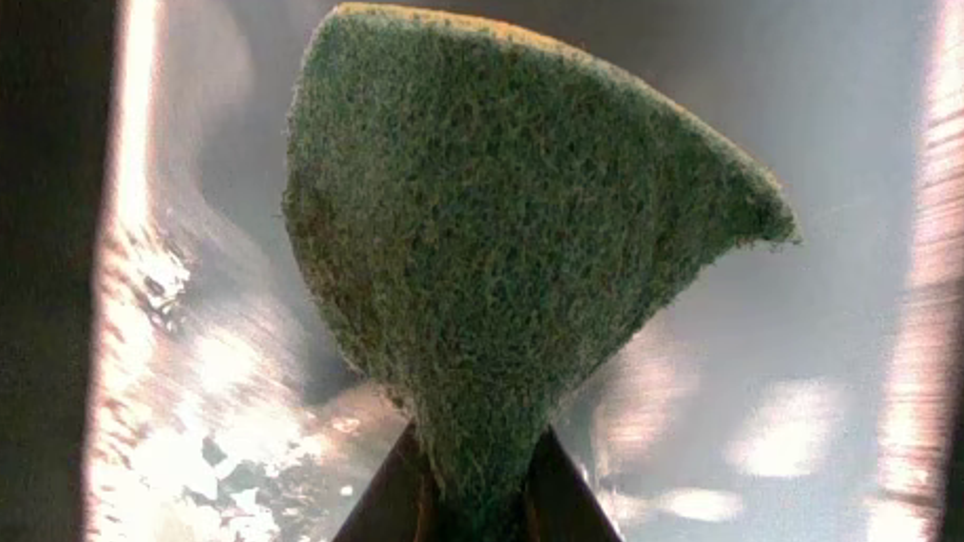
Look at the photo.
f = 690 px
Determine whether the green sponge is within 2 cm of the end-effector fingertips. No.
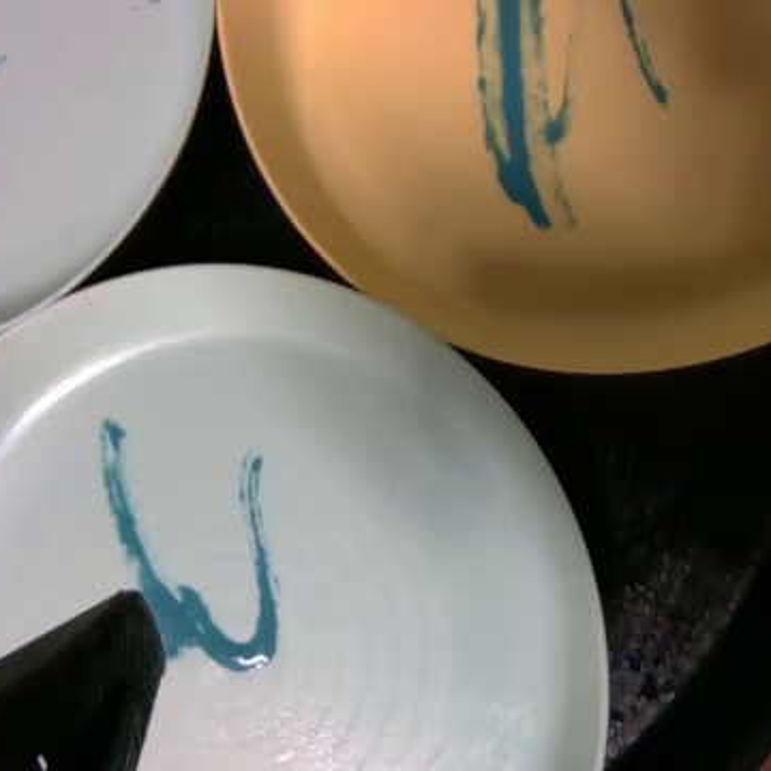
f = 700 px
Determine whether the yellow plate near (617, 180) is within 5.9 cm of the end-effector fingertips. No.
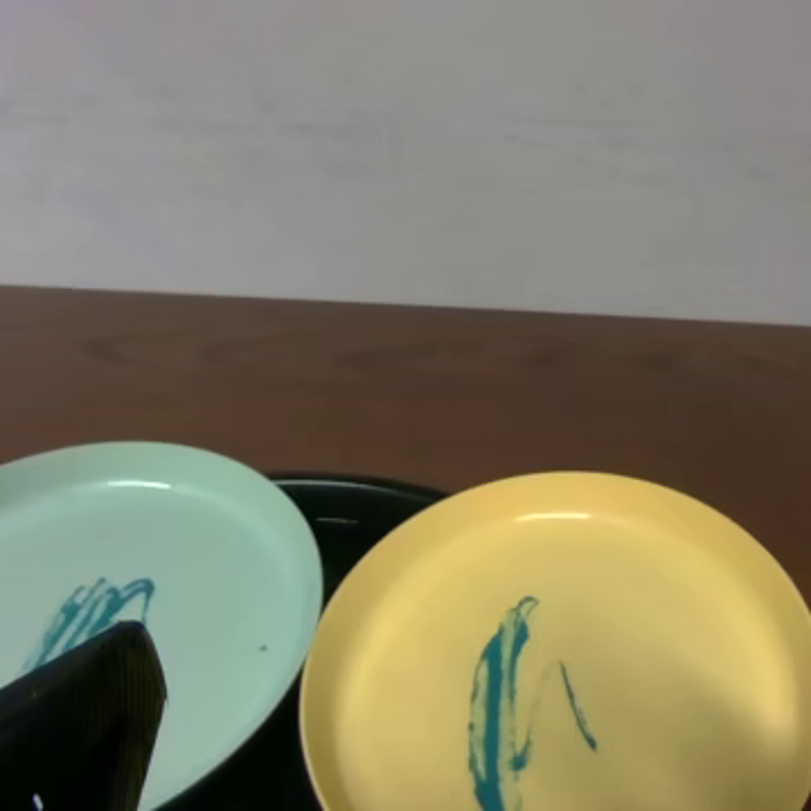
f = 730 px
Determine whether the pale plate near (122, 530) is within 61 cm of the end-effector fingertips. Yes.
